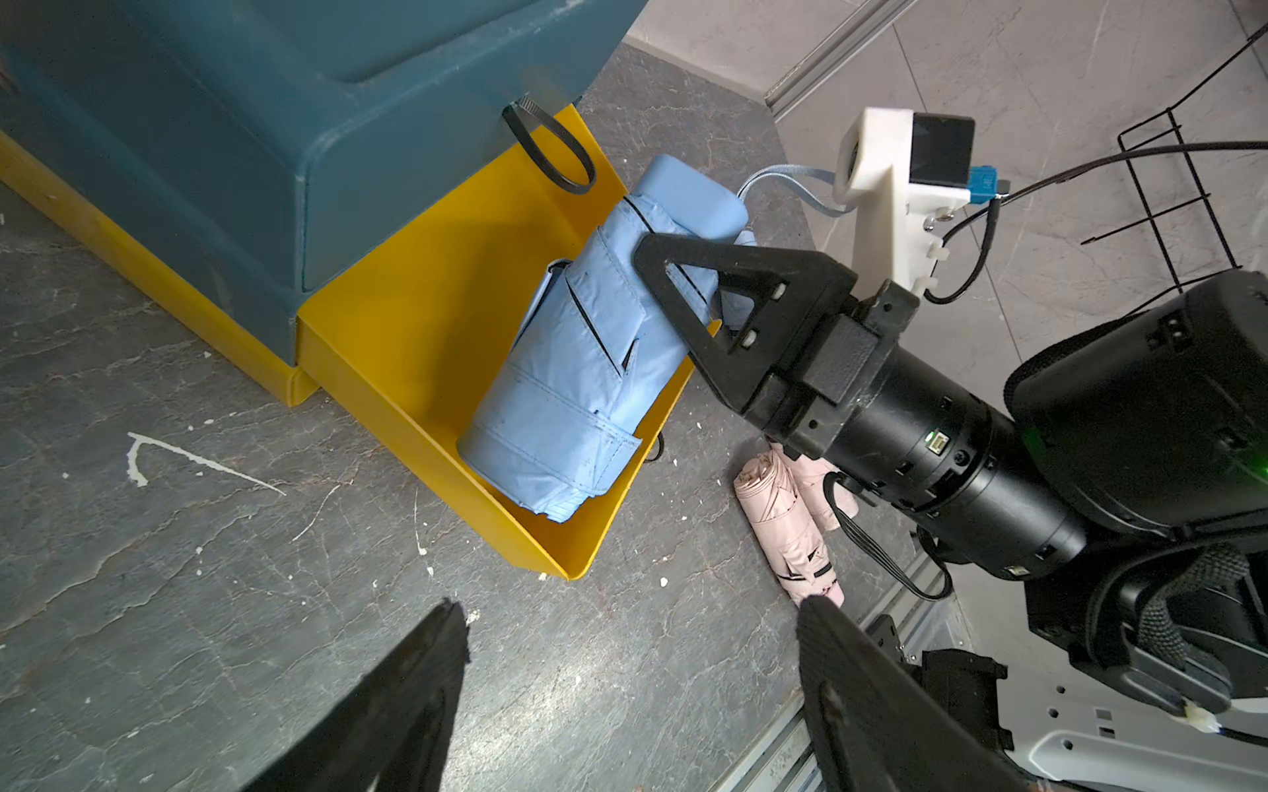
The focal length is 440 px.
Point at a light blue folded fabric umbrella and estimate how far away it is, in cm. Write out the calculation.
Location: (570, 383)
Endpoints: (514, 501), (698, 172)
Size in pixels = √((698 − 514)² + (501 − 172)²) = 377 px
Actual size ≈ 15.8 cm
Distance = focal length × actual size / size in pixels = 440 × 15.8 / 377 = 18.4 cm
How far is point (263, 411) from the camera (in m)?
0.248
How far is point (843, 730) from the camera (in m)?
0.080
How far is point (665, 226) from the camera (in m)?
0.194
